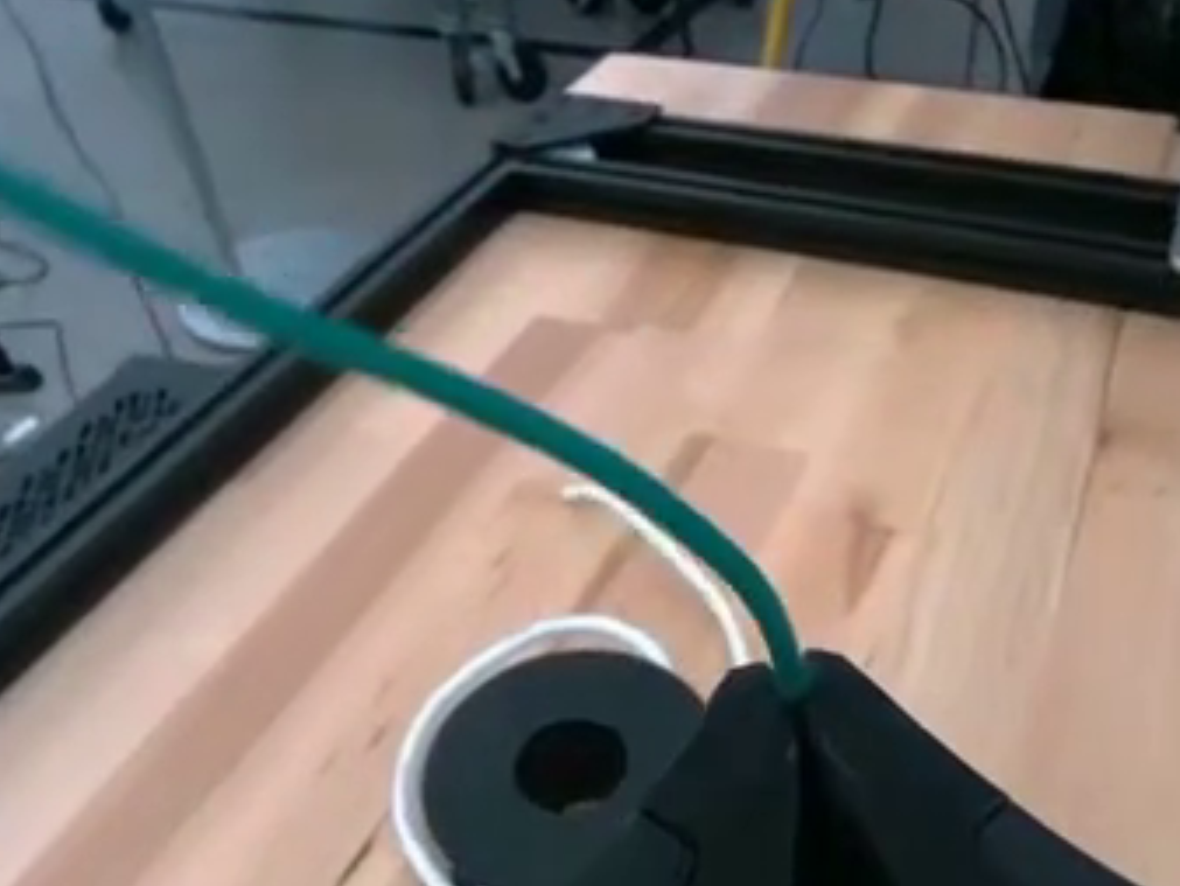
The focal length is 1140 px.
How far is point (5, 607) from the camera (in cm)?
32.1
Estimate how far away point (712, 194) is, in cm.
48.0
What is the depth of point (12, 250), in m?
2.103
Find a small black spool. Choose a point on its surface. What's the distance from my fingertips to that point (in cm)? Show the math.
Where the fingertips would meet: at (790, 724), depth ≈ 11.0 cm
Small black spool: at (554, 747), depth ≈ 26.3 cm
Ahead = object depth - fingertip depth = 26.3 - 11.0 = 15.3 cm
Right of the fingertips ≈ -4.0 cm
Down from the fingertips ≈ 3.2 cm
Distance = sqrt(ahead^2 + right^2 + down^2) = sqrt(15.3^2 + (-4.0)^2 + 3.2^2) = 16.1 cm
